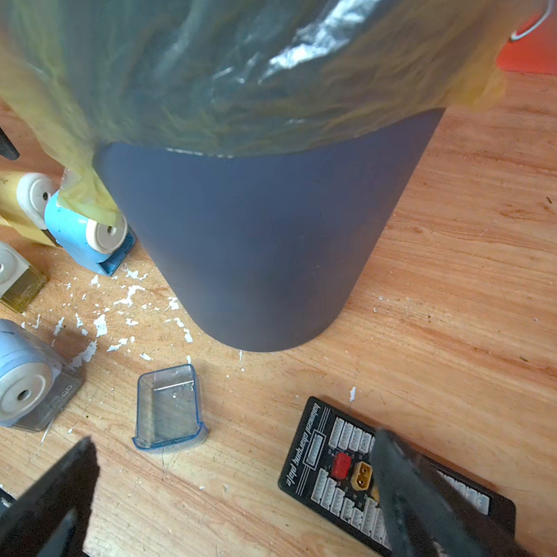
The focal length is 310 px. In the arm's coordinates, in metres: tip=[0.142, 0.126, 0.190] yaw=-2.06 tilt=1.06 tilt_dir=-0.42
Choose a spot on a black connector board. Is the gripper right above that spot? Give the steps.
Black connector board: at (329, 458)
Spot straight below the gripper: (265, 477)
Offset right in the image ≈ 0.049 m
Offset up in the image ≈ 0.012 m
Image right, in the arm's axes = (cos(yaw), sin(yaw)) = (cos(-2.06), sin(-2.06)) = (-0.470, -0.883)
Image up, in the arm's axes = (-sin(yaw), cos(yaw)) = (0.883, -0.470)
Move = offset right × image right + offset up × image up = 0.049 × (-0.470, -0.883) + 0.012 × (0.883, -0.470) = (-0.012, -0.049) m
Goal = tip + move = (0.142, 0.126) + (-0.012, -0.049) = (0.130, 0.077) m
Distance to move = √((-0.012)² + (-0.049)²) = 0.050 m
Lined up (within 0.02 m)? 0.050 ≥ 0.02, so no
